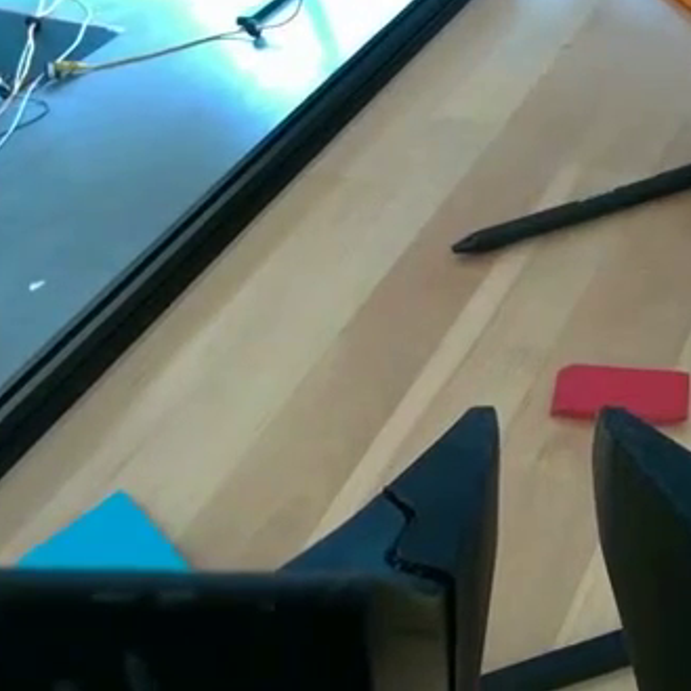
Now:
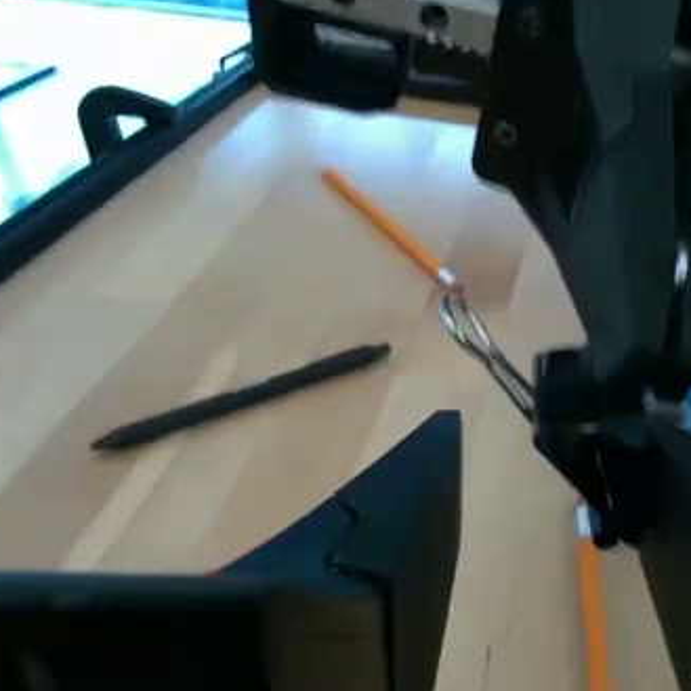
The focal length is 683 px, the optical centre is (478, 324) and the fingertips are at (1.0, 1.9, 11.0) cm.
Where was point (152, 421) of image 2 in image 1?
[505, 227]
